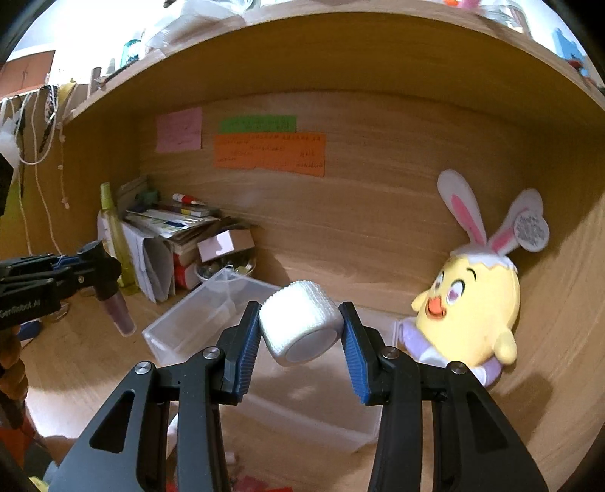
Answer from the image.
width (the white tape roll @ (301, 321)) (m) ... 0.035
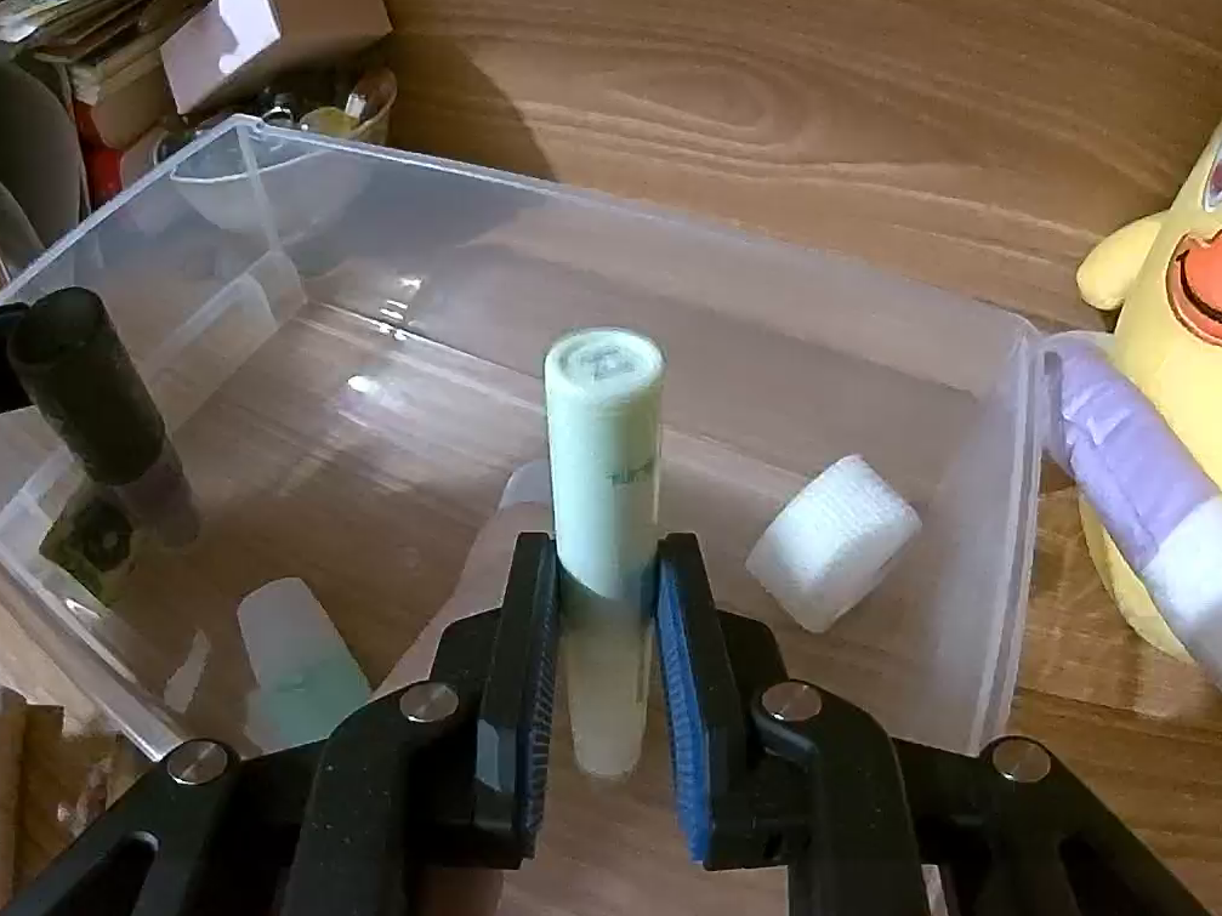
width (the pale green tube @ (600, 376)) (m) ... 0.014
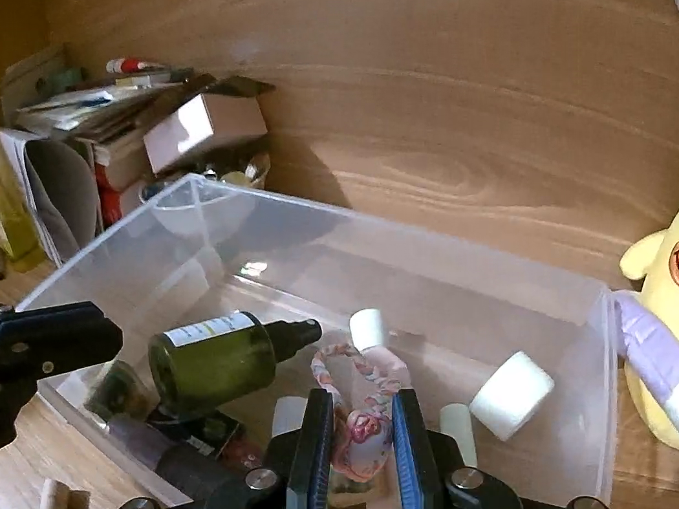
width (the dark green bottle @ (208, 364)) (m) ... 0.038
